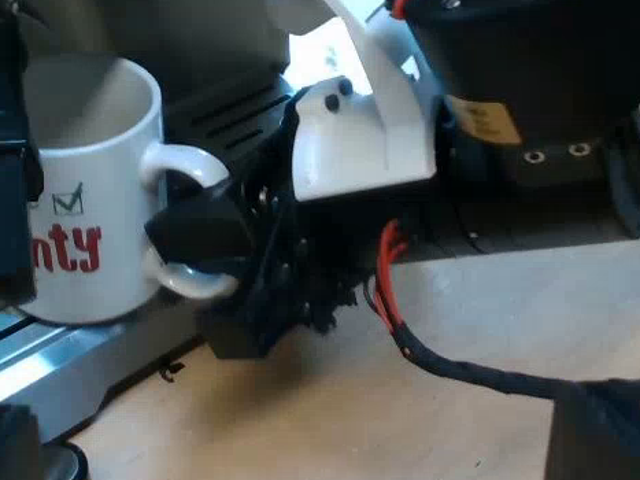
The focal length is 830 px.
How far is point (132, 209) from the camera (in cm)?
34.0
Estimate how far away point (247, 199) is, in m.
0.297
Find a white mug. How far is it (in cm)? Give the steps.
Location: (95, 111)
Edge pixels: (130, 62), (130, 310)
Size in pixels = 310 - 62 = 248 px
Real size ~ 10.9 cm
Depth = focal length * real size / size in pixels = 830 * 10.9 / 248 = 36.5 cm
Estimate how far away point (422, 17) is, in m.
0.206
